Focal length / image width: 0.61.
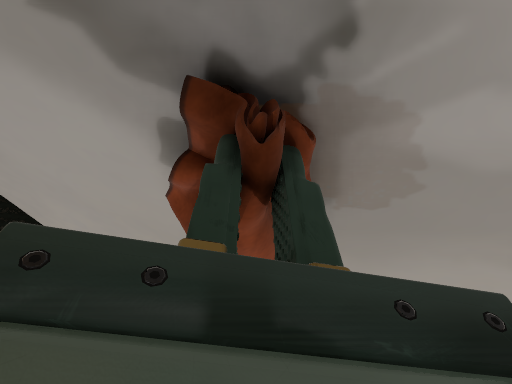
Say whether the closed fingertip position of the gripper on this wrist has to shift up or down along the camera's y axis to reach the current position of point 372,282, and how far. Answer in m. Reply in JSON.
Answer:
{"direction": "down", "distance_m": 0.036}

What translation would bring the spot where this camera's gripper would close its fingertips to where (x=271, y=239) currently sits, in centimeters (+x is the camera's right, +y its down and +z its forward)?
(0.7, 4.0, 0.6)

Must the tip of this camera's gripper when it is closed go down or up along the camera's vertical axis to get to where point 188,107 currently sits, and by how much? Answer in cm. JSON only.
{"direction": "up", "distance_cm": 2.0}

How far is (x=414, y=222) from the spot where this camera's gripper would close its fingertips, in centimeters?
10.5

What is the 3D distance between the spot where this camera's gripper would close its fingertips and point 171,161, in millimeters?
84

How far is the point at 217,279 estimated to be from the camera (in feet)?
0.20

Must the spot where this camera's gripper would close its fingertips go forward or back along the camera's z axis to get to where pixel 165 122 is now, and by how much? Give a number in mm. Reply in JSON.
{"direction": "forward", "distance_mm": 30}

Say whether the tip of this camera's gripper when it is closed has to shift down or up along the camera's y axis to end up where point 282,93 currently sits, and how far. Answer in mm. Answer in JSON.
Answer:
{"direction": "up", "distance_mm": 28}

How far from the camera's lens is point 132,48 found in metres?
0.15

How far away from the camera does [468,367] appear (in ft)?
0.19

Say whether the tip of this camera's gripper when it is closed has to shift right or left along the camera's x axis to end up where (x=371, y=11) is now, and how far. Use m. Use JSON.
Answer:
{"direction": "right", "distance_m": 0.037}

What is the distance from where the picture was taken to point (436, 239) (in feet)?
0.64

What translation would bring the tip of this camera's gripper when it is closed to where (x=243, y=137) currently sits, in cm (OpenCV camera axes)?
(-0.5, -0.5, -3.0)

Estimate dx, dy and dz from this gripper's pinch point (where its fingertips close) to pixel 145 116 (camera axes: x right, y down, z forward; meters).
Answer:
(-0.064, -0.027, 0.031)

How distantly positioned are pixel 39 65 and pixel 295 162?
0.15 m

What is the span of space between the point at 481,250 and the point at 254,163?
6.30 inches

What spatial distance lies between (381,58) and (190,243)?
9.4cm

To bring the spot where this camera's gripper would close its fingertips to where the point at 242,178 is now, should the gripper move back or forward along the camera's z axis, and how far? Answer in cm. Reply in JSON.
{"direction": "back", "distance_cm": 2.8}

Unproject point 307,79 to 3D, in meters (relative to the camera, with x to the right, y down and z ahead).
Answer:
(0.021, -0.047, 0.131)

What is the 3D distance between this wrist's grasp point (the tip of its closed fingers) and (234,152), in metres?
0.02
